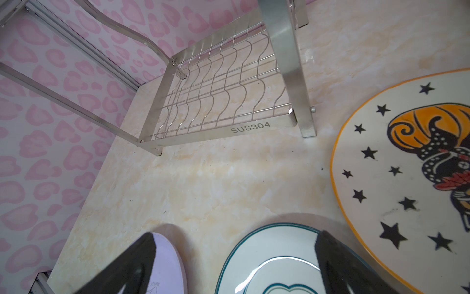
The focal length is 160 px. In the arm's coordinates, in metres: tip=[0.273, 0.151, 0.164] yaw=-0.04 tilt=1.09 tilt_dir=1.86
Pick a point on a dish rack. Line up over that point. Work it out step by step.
Dish rack: pixel (232, 89)
Where the gripper would land: (292, 246)
Offset right in the image ≈ -0.087 m
Offset up in the image ≈ 0.312 m
Image right, in the arm's axes = (cos(yaw), sin(yaw)) = (cos(-0.04), sin(-0.04)) = (0.999, -0.040)
Image up, in the arm's axes = (-sin(yaw), cos(yaw)) = (0.040, 0.999)
Move = offset right × image right + offset up × image up = -0.087 × (0.999, -0.040) + 0.312 × (0.040, 0.999) = (-0.074, 0.315) m
New position = tip + move = (0.273, 0.151) + (-0.074, 0.315) = (0.199, 0.466) m
Length of the move = √((-0.074)² + 0.315²) = 0.324 m
Lined up before the move (within 0.02 m)? 0.324 ≥ 0.02, so no
